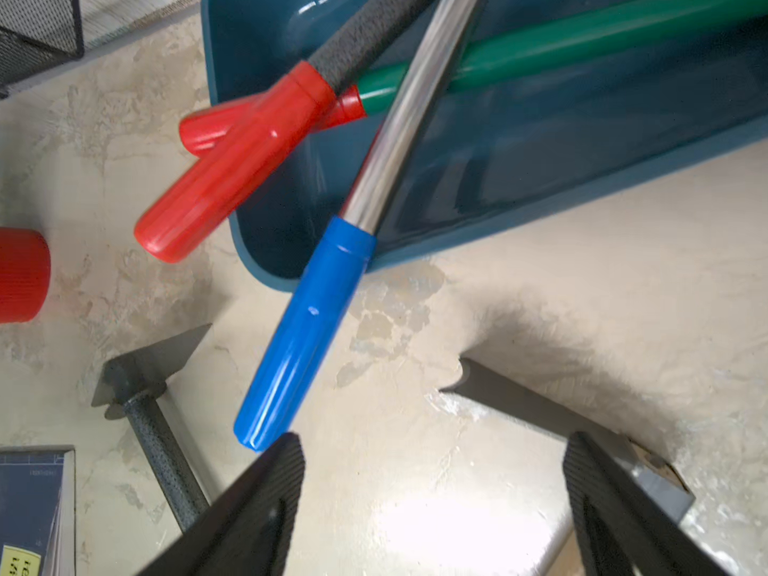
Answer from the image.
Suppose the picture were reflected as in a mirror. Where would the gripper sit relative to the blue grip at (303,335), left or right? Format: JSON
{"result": "left"}
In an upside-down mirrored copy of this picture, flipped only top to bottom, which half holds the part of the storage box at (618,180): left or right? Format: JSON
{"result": "right"}
